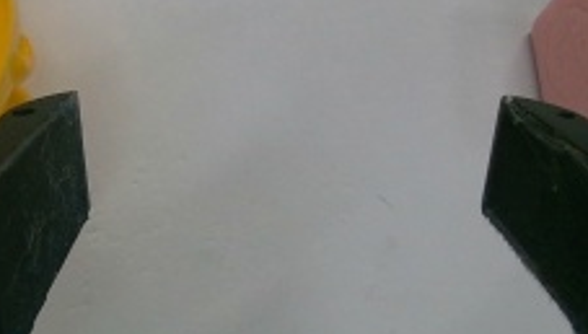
Q1. Distance of point x=91, y=275 from the lens? No need to be exact.
A1. 18 cm

Q2. Which of these two is further from the camera: point x=200, y=311, point x=444, y=9?
A2. point x=444, y=9

Q3. What's the depth of point x=558, y=1 in this frame? No need to be exact.
A3. 25 cm

